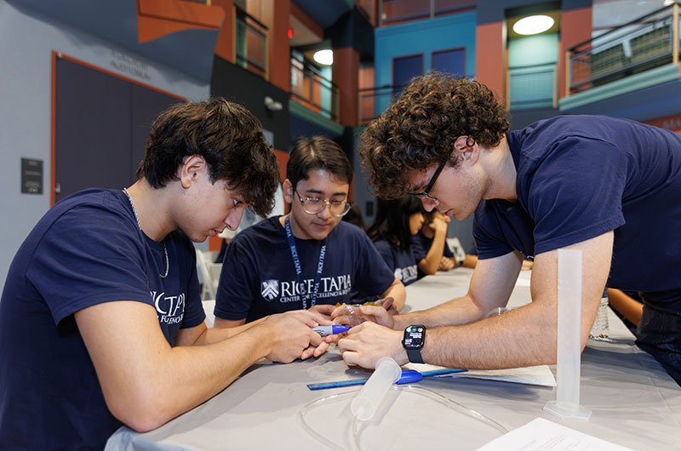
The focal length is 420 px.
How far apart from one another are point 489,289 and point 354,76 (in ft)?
33.7

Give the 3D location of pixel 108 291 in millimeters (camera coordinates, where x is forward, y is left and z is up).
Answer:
(770, 429, -122)

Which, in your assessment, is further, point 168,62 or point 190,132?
point 168,62

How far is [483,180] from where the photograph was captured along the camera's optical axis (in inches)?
49.4

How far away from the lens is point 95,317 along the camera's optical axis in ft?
2.50

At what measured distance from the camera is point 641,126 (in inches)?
44.1

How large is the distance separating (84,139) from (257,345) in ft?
12.1

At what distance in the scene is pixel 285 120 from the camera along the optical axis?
7609 millimetres

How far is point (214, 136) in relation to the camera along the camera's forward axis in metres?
1.06

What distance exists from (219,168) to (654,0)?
11.9 metres

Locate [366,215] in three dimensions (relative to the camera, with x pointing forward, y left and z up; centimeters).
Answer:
(1104, -69, 26)

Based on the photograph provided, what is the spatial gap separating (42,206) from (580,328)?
12.9 feet

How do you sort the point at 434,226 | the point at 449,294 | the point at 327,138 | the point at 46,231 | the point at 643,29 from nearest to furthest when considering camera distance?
1. the point at 46,231
2. the point at 327,138
3. the point at 449,294
4. the point at 434,226
5. the point at 643,29

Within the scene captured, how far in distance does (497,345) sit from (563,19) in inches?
410

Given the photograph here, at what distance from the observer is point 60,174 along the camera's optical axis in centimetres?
361

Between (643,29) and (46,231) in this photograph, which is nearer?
(46,231)

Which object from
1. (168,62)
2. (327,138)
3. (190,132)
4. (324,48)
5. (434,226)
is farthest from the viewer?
(324,48)

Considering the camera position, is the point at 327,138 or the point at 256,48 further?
the point at 256,48

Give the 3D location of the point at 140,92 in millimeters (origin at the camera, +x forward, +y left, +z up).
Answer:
(4395, 2108, 1407)

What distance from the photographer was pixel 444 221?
405cm

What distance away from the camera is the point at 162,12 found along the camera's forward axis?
167 inches

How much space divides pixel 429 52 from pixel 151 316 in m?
11.5

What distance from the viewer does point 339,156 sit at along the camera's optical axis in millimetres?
1808
